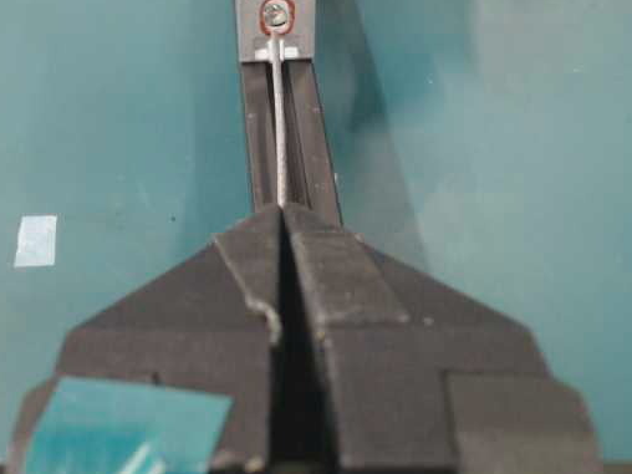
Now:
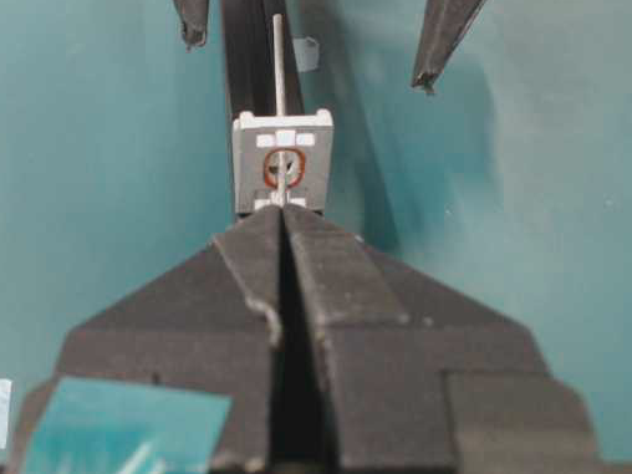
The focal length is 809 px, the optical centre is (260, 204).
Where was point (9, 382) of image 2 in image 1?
[54, 218]
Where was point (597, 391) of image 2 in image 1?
[555, 216]
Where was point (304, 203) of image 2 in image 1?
[296, 53]
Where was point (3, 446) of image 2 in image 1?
[51, 264]
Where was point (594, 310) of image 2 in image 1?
[556, 156]
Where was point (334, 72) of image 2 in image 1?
out of view
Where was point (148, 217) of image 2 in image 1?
[167, 91]
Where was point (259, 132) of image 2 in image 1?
out of view
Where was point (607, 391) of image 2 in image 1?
[564, 216]
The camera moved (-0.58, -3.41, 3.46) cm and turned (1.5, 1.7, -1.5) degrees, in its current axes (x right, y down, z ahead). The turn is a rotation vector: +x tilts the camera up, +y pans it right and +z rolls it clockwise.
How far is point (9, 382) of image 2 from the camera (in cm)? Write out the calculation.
Match in image 1: (54, 218)
Lens distortion: small
Corrected for the turn = (54, 218) rotated by (-1.5, -1.7, 1.5) degrees = (28, 234)
Disparity in y = 234 − 382 = -148 px
Pixels from centre = 234 − 204 = 30 px
Depth = (focal length × move down − pixels from centre × move ahead) ÷ disparity = (809 × (-3.41) − 30 × 3.46) ÷ (-148) = (-2758.69 − 103.8) ÷ (-148) = -2862.49 ÷ (-148) = 19.3 cm
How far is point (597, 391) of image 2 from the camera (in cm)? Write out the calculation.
Match in image 1: (555, 216)
Lens distortion: small
Corrected for the turn = (555, 216) rotated by (-1.5, -1.7, 1.5) degrees = (528, 244)
Disparity in y = 244 − 391 = -147 px
Pixels from centre = 244 − 204 = 40 px
Depth = (focal length × move down − pixels from centre × move ahead) ÷ disparity = (809 × (-3.41) − 40 × 3.46) ÷ (-147) = (-2758.69 − 138.4) ÷ (-147) = -2897.09 ÷ (-147) = 19.7 cm
